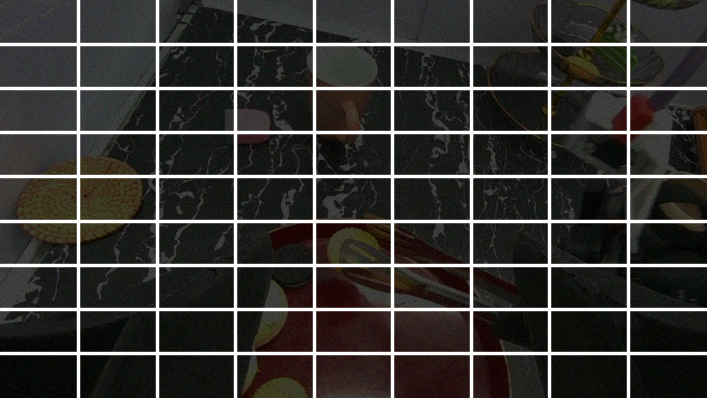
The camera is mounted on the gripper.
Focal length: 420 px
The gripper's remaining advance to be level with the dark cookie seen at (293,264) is 13 centimeters.
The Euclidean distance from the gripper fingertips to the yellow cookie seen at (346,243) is 22 centimeters.
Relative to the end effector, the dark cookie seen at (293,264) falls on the left.
